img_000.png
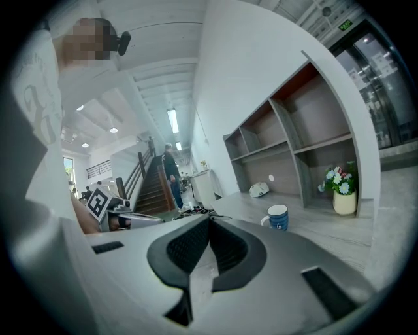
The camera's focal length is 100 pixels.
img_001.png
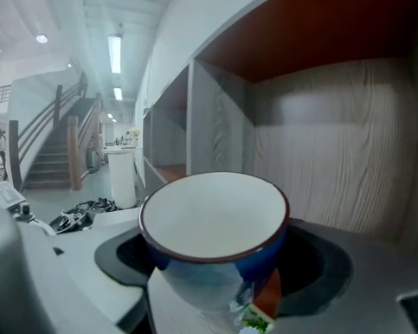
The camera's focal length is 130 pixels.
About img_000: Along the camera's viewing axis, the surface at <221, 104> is 1052 mm out.
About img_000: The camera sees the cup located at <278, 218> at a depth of 284 mm.
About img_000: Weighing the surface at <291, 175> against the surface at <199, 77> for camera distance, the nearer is the surface at <291, 175>.
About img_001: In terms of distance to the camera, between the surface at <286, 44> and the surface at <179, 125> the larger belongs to the surface at <179, 125>.
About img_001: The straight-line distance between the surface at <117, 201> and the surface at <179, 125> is 1588 mm.
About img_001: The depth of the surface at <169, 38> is 731 mm.
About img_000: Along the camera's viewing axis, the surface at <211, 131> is 1617 mm out.
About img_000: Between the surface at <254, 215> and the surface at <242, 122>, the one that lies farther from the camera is the surface at <242, 122>.
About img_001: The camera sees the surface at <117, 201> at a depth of 1483 mm.
